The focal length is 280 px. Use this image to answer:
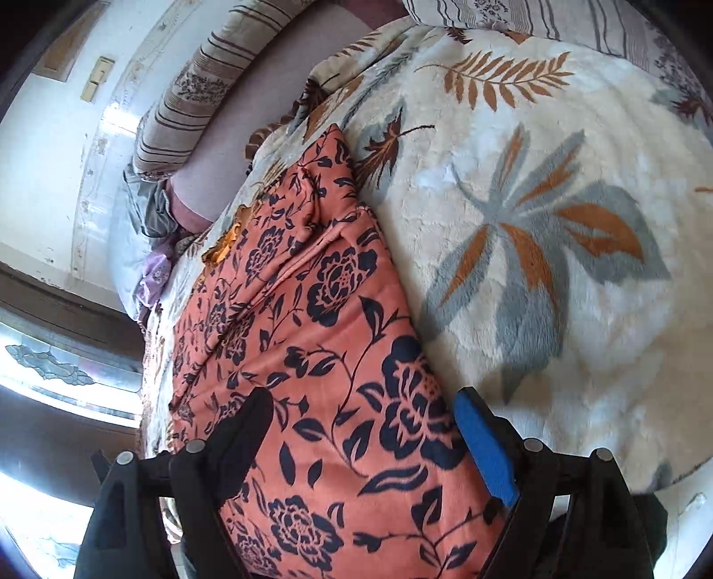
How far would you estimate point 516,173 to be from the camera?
0.130 metres

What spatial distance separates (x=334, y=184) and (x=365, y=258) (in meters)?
0.106

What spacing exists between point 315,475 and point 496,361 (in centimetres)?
13.4

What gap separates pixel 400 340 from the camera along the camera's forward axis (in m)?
0.144

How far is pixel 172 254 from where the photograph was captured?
2.117 feet

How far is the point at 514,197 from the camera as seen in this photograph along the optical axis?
0.420ft

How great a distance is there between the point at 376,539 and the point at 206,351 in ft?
1.027

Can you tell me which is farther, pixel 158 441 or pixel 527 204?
pixel 158 441

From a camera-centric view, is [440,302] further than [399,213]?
No

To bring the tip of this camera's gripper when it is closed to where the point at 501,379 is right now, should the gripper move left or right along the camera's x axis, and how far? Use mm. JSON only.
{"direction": "right", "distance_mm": 63}

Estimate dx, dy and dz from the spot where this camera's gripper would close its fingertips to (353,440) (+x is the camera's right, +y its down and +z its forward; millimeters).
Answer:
(-6, 38, 20)

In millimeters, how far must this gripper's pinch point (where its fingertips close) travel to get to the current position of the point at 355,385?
34

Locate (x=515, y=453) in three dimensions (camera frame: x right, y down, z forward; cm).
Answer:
(4.7, 4.3, 6.6)

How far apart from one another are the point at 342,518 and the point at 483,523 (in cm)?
8.7

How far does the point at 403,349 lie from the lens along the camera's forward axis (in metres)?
0.141

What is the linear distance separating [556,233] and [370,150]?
21.0 cm

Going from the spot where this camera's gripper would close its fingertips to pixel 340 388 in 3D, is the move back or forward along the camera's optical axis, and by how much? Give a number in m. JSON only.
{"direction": "forward", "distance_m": 0.042}

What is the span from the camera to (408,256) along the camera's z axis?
17.2 cm

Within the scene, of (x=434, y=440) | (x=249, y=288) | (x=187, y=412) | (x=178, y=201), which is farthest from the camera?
(x=178, y=201)

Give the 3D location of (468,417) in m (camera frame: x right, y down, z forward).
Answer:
(0.041, 0.040, 0.094)

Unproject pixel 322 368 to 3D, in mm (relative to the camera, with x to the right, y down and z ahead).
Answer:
(-27, 38, 187)

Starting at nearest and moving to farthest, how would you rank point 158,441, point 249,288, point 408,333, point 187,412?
point 408,333, point 249,288, point 187,412, point 158,441

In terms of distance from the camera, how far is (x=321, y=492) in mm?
151

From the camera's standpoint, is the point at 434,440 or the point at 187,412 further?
the point at 187,412

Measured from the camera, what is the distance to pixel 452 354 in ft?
0.436

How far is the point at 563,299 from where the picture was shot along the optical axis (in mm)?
98

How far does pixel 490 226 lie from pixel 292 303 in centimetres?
17.5
